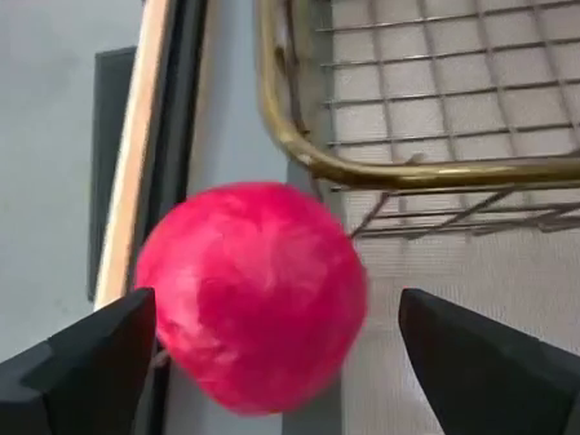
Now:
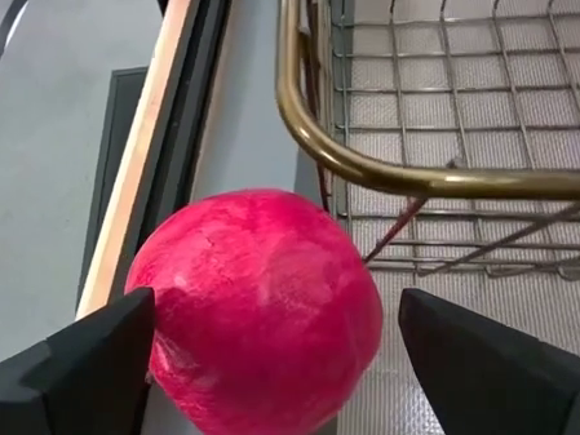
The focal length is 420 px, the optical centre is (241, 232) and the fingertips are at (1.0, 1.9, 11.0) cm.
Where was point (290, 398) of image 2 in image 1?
[298, 365]
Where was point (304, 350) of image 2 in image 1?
[307, 323]
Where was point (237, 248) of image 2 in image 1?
[238, 239]
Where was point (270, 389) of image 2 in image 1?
[281, 360]
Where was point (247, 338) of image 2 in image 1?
[257, 317]
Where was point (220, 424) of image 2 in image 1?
[238, 394]
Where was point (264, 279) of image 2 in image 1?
[264, 264]
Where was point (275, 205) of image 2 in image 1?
[271, 197]
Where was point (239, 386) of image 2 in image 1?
[253, 361]
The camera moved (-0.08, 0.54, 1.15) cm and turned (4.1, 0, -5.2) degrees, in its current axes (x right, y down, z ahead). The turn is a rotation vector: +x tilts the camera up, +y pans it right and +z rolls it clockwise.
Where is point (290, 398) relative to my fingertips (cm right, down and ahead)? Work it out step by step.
In image 1: (298, 365)
Lens distortion: small
Without the rotation = (298, 365) rotated by (-4.1, 0, 5.2) degrees = (285, 404)
Parallax in y = 404 − 398 = 6 px, too small to triangulate
Estimated depth ≈ 10.4 cm
Right of the camera = (x − centre x) × depth ÷ focal length = (290 − 241) × 10.4 ÷ 420 = 1.2 cm
Down from the camera = (y − centre y) × depth ÷ focal length = (398 − 232) × 10.4 ÷ 420 = 4.1 cm
Offset = (right, down, depth) − fingertips = (1.2, 4.1, 10.4) − (1.0, 1.9, 11.0) = (0.2, 2.2, -0.6) cm
Is that point where the fingertips would close? no
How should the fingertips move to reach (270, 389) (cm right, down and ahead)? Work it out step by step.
In image 1: (281, 360)
Lens distortion: small
Without the rotation = (281, 360) rotated by (-4.1, 0, 5.2) degrees = (269, 397)
Parallax in y = 397 − 389 = 8 px, too small to triangulate
Estimated depth ≈ 10.4 cm
Right of the camera = (x − centre x) × depth ÷ focal length = (270 − 241) × 10.4 ÷ 420 = 0.7 cm
Down from the camera = (y − centre y) × depth ÷ focal length = (389 − 232) × 10.4 ÷ 420 = 3.9 cm
Offset = (right, down, depth) − fingertips = (0.7, 3.9, 10.4) − (1.0, 1.9, 11.0) = (-0.3, 2.0, -0.6) cm
Is that point where the fingertips would close? maybe
